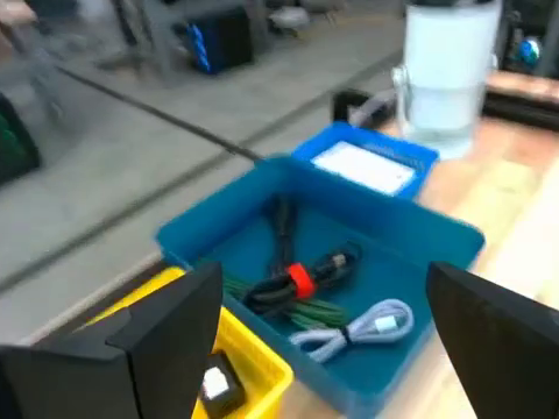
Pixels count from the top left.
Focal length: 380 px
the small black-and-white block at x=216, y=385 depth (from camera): 262 millimeters
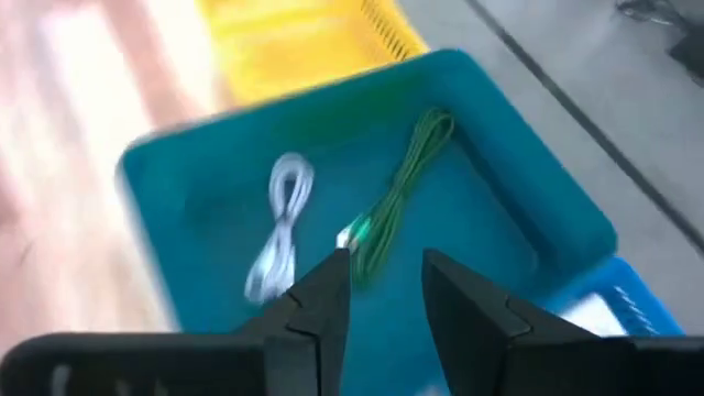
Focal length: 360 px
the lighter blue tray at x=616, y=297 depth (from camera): 235 millimeters
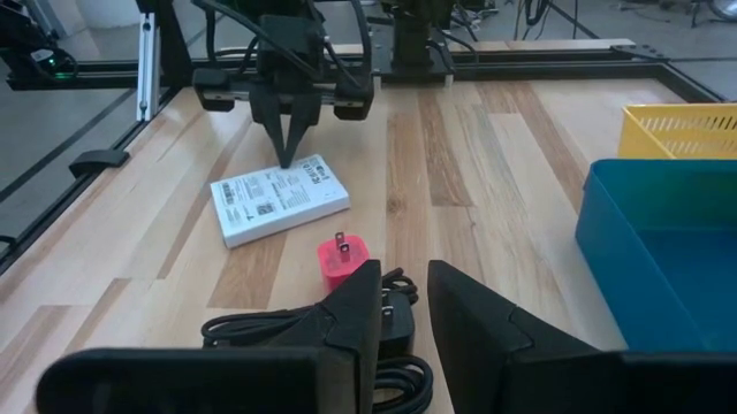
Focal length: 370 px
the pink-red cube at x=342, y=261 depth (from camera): 258 millimeters
